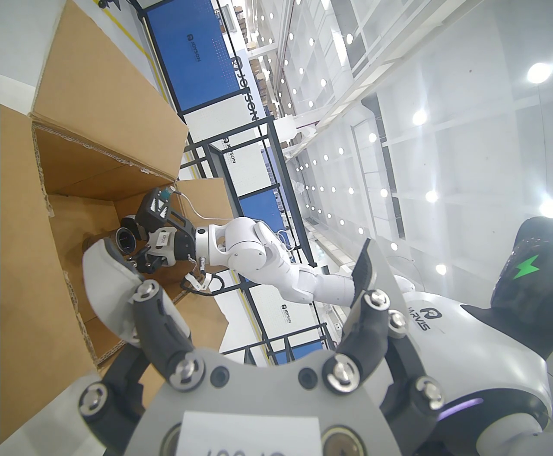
How far is pixel (x=424, y=188) from where the picture was taken?
4.2 m.

What depth would a depth sensor at the camera report for pixel (x=435, y=23)?
2.8 m.

is pixel (x=350, y=153) closer than 9 m to the camera
Yes.

does the camera sit more than 2 m from pixel (x=358, y=94)
Yes.

How much extra distance from the camera does pixel (x=452, y=225) have compared with pixel (x=198, y=113)?
1.0 m.

the depth at pixel (x=465, y=68)?
2.9 m.

